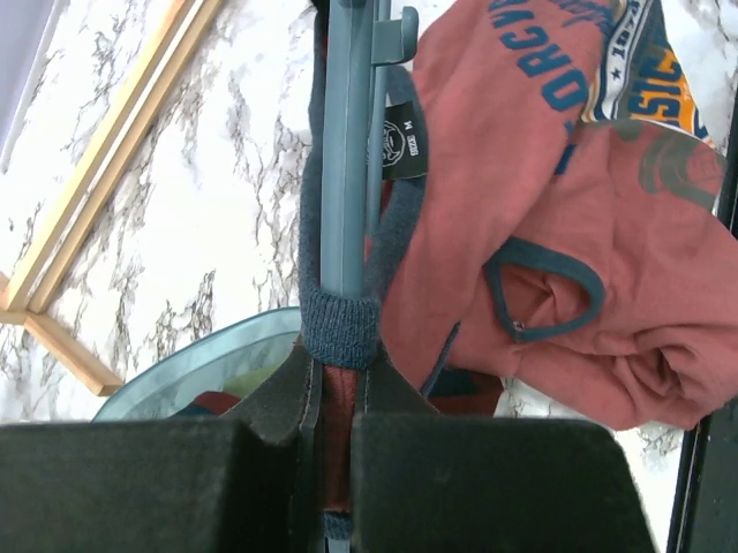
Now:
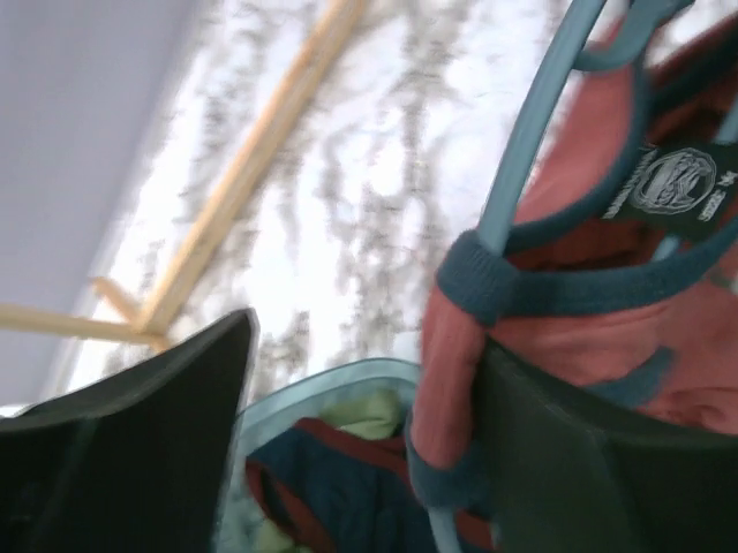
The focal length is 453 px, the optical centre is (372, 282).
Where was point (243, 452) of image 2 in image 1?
hidden
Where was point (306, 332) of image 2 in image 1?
[209, 296]
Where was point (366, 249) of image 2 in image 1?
[277, 194]
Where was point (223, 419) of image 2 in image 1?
on the gripper
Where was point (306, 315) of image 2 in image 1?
[210, 275]
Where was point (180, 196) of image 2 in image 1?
[60, 150]
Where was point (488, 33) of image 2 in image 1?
out of view
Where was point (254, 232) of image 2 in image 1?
[146, 184]
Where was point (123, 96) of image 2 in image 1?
out of view
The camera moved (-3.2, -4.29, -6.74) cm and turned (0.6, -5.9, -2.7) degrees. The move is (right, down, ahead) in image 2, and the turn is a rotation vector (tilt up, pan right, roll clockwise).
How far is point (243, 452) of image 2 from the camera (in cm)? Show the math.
Same point in image 1: hidden, so can't triangulate
Depth by eye ≈ 39.9 cm
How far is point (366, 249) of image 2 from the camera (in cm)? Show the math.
Same point in image 1: (277, 194)
Lens distortion: small
Without the rotation = (277, 194) rotated by (-0.6, 5.9, 2.7) degrees = (329, 197)
Shift in y = 197 - 249 = -52 px
Pixels from centre = 197 - 282 = -85 px
Depth = (focal length · move down - pixels from centre · move ahead) / shift = (453 · (-4.29) - (-85) · (-6.74)) / (-52) = (-1943.37 - 572.9) / (-52) = -2516.27 / (-52) = 48.4 cm
